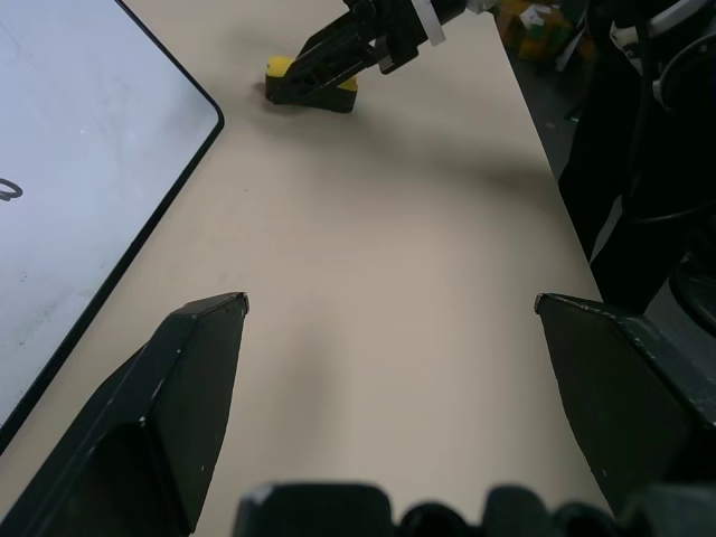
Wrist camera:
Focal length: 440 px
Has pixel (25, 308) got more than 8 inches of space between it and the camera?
No

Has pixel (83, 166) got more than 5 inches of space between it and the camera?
Yes

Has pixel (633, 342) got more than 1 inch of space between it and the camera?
Yes

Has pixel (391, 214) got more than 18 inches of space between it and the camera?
No

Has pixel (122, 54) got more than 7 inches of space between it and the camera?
Yes

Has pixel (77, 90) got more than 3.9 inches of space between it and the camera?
Yes

